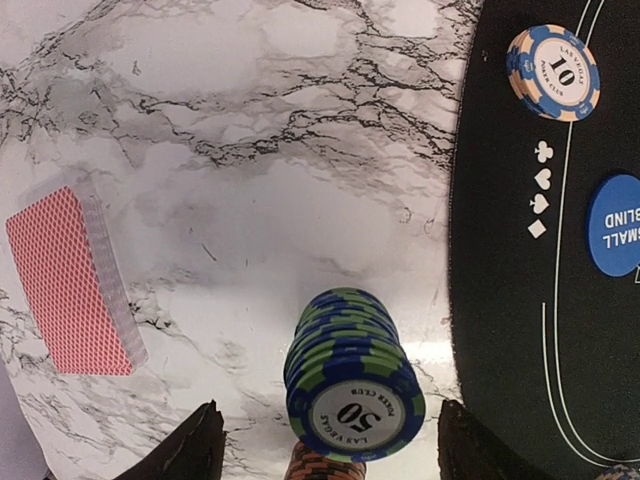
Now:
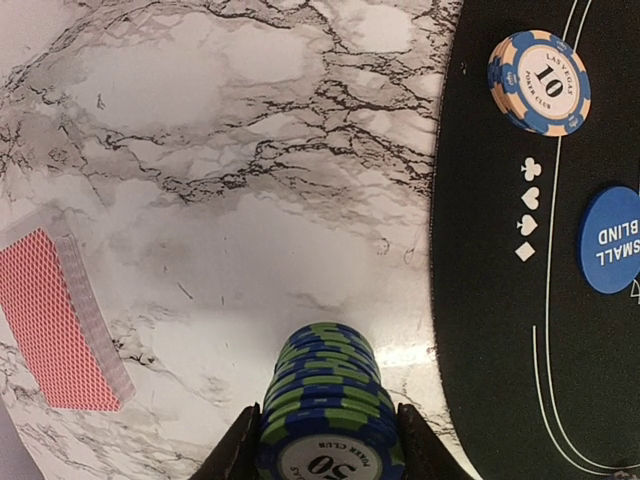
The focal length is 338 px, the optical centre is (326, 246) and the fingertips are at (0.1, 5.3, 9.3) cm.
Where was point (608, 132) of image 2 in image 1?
[616, 121]
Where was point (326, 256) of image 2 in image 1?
[351, 222]
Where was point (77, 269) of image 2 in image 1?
[100, 229]
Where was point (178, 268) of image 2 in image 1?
[204, 230]
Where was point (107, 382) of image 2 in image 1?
[121, 344]
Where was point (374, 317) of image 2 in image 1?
[393, 284]
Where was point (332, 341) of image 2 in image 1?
[355, 301]
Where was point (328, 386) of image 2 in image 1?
[357, 338]
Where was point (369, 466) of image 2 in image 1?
[393, 416]
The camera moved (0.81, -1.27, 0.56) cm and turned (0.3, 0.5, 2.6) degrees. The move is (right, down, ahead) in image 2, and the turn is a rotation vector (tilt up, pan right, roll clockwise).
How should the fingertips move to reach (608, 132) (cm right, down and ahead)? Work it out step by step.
Same point in image 1: (616, 121)
Lens distortion: too large to triangulate
Depth by eye ≈ 10.5 cm
Right of the camera ≈ 12.2 cm
Down from the camera ≈ -4.9 cm
Offset = (right, down, depth) - fingertips = (12.2, -4.9, 10.5) - (0.1, 5.3, 9.3) = (12.1, -10.2, 1.2) cm
If I closed now, would that point be between the fingertips? no
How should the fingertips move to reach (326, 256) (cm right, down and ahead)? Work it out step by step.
Same point in image 1: (351, 222)
Lens distortion: small
Corrected for the turn = (351, 222) rotated by (-0.3, -0.5, -2.6) degrees = (347, 223)
Disparity in y = 223 - 256 = -33 px
Pixels from centre = 223 - 246 = -23 px
Depth = (focal length * move down - pixels from centre * move ahead) / disparity = (338 * (-1.27) - (-23) * 0.56) / (-33) = (-429.26 - (-12.88)) / (-33) = -416.38 / (-33) = 12.6 cm
Right of the camera = (x - centre x) * depth / focal length = (326 - 326) * 12.6 / 338 = 0.0 cm
Down from the camera = (y - centre y) * depth / focal length = (256 - 246) * 12.6 / 338 = 0.4 cm
Offset = (right, down, depth) - fingertips = (0.0, 0.4, 12.6) - (0.1, 5.3, 9.3) = (-0.1, -4.9, 3.3) cm
If I closed now, would that point be between the fingertips? no
